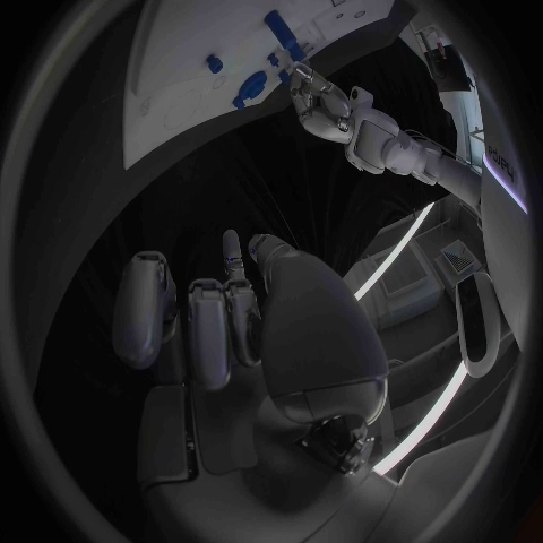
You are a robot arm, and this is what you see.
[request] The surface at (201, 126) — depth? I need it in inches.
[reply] 9.1
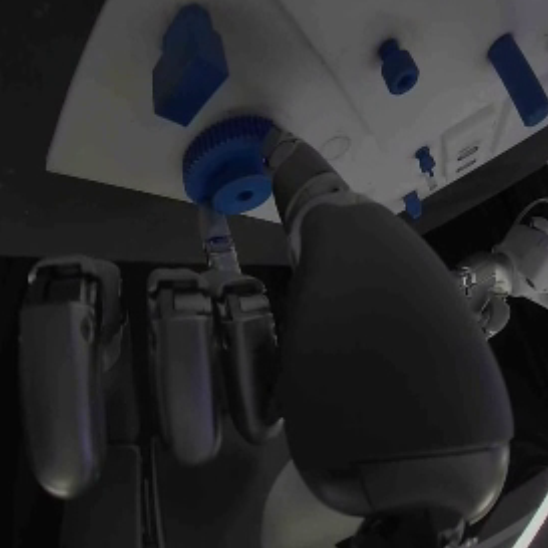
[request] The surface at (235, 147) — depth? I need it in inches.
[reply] 4.8
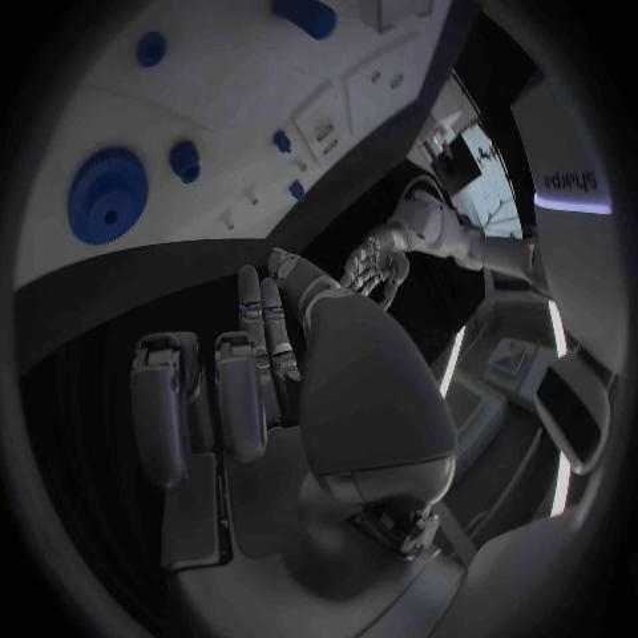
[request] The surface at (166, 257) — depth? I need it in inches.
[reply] 6.3
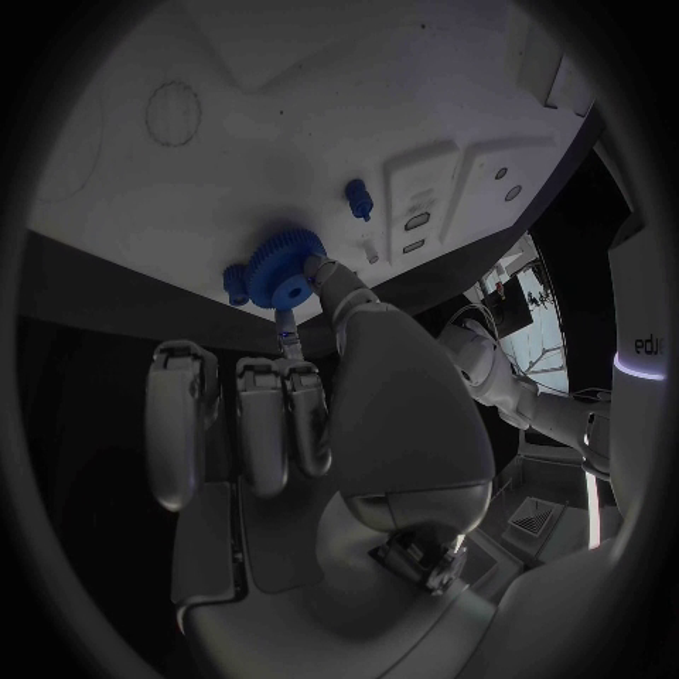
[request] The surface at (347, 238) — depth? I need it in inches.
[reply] 6.0
